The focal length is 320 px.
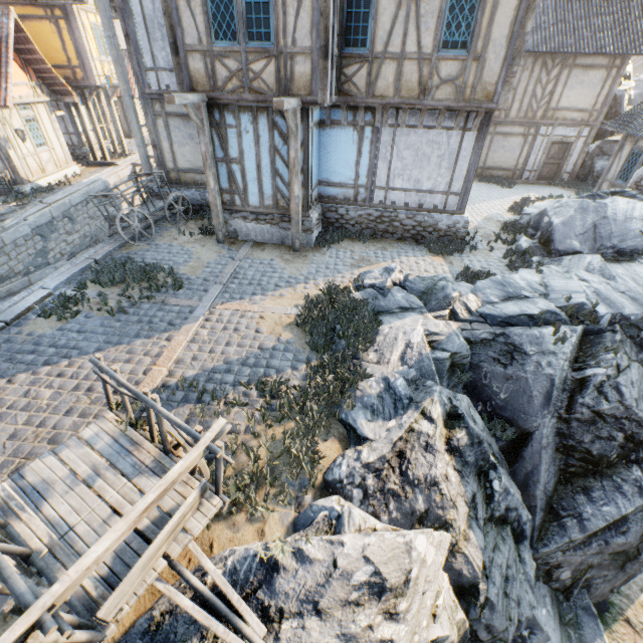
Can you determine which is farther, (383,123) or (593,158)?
(593,158)

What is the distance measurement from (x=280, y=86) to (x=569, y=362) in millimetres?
9472

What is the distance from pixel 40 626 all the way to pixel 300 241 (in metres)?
9.53

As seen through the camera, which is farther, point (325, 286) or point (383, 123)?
point (383, 123)

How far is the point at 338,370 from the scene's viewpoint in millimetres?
5918

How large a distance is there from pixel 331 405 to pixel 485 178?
1894 cm

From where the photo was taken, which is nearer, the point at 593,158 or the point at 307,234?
the point at 307,234

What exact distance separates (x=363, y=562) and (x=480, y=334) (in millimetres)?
5597

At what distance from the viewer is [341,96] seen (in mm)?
8969

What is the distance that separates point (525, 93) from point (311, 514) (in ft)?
70.7

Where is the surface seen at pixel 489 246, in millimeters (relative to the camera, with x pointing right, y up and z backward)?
(5635, 2506, -10766)

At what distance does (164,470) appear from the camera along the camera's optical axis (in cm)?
375

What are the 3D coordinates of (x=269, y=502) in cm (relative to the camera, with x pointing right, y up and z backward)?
(-68, -240, -425)

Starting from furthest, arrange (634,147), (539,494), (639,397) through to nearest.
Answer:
(634,147) > (639,397) > (539,494)

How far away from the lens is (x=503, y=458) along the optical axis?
677 cm

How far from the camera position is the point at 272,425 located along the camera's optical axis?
5.09 meters

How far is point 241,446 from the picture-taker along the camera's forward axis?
4.89 m

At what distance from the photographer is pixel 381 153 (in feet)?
33.3

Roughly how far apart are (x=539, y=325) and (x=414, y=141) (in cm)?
648

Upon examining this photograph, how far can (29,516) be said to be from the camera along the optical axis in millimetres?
3211

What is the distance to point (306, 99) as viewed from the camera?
8.18 m

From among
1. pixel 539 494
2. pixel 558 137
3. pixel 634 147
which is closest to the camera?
pixel 539 494

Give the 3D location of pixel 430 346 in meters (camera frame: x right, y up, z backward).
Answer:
(2.26, -0.51, -6.66)
